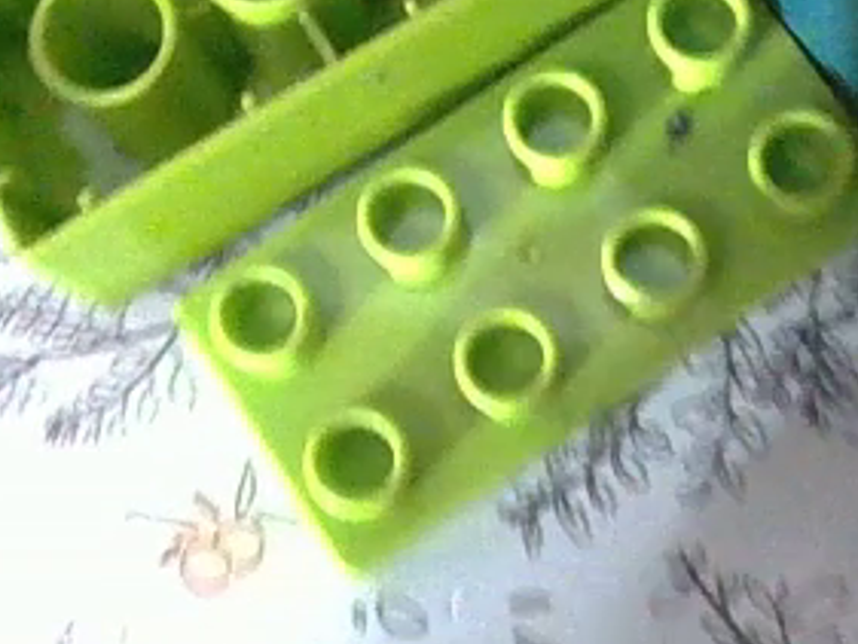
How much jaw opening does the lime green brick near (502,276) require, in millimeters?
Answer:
Approx. 31 mm
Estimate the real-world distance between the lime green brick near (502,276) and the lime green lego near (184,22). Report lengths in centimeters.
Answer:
Approx. 3.6 cm
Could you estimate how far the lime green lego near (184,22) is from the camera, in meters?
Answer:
Approx. 0.105 m
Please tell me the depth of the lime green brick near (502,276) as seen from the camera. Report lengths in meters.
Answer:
Approx. 0.110 m
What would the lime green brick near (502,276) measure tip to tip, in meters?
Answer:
Approx. 0.061 m
